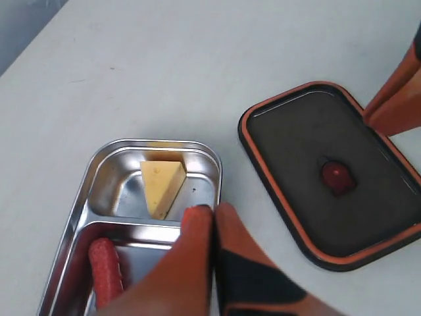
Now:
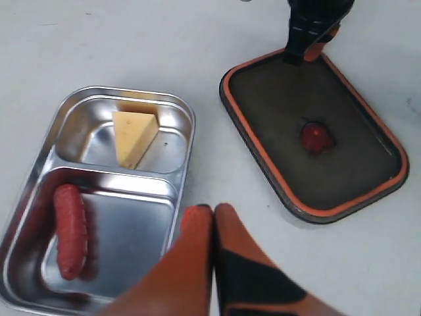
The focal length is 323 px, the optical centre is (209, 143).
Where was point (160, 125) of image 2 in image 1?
[187, 171]
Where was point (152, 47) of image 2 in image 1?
[174, 95]
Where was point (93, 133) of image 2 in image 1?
[122, 184]
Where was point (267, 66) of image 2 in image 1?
[287, 104]
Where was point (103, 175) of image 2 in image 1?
[135, 227]
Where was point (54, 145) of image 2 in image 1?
[86, 200]
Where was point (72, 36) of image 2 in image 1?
[99, 93]
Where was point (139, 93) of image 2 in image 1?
[163, 142]
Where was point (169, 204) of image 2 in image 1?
hidden
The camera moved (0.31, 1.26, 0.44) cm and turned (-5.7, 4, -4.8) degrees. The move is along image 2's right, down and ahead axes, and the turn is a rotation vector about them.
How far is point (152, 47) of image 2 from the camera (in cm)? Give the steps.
In image 1: (174, 95)
Lens distortion: small
Corrected for the turn = (174, 95) rotated by (5.7, -4, 4.8) degrees = (156, 57)
Parallax in y = 57 - 47 = 10 px
Pixels from centre = 57 - 143 = -86 px
Depth = (focal length * move down - pixels from centre * move ahead) / parallax = (323 * 1.26 - (-86) * 0.44) / 10 = (406.98 - (-37.84)) / 10 = 444.82 / 10 = 44.5 cm
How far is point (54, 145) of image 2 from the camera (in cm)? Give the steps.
In image 1: (86, 200)
Lens distortion: small
Corrected for the turn = (86, 200) rotated by (5.7, -4, 4.8) degrees = (58, 157)
Parallax in y = 157 - 145 = 12 px
Pixels from centre = 157 - 143 = 14 px
Depth = (focal length * move down - pixels from centre * move ahead) / parallax = (323 * 1.26 - 14 * 0.44) / 12 = (406.98 - 6.16) / 12 = 400.82 / 12 = 33.4 cm
